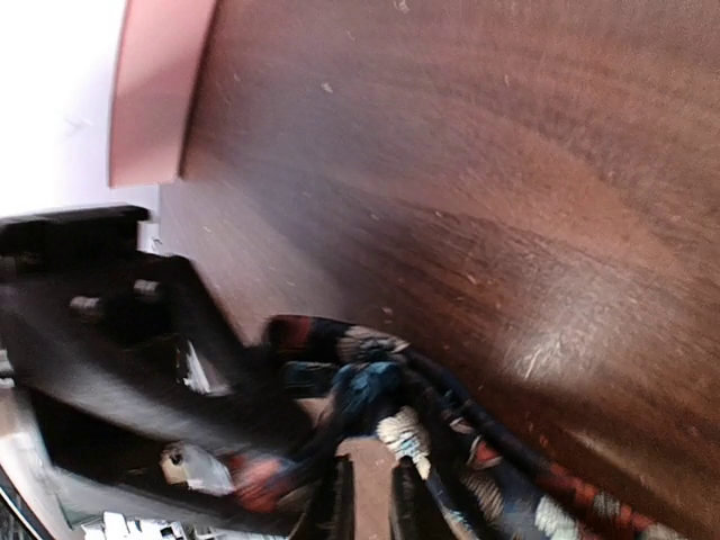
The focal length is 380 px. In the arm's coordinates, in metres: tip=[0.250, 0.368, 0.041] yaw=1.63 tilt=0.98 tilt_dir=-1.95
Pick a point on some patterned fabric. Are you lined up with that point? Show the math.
Patterned fabric: pixel (493, 488)
Going straight down, the gripper lands at: (371, 471)
Gap right in the image ≈ 0.029 m
Gap up in the image ≈ 0.003 m
Image right, in the arm's axes = (cos(yaw), sin(yaw)) = (cos(1.63), sin(1.63)) = (-0.059, 0.998)
Image up, in the arm's axes = (-sin(yaw), cos(yaw)) = (-0.998, -0.059)
Move = gap right × image right + gap up × image up = 0.029 × (-0.059, 0.998) + 0.003 × (-0.998, -0.059) = (-0.005, 0.029) m
New position = tip + move = (0.250, 0.368) + (-0.005, 0.029) = (0.245, 0.397) m
Distance to move = √((-0.005)² + 0.029²) = 0.029 m
Lined up (within 0.02 m)? 0.029 ≥ 0.02, so no
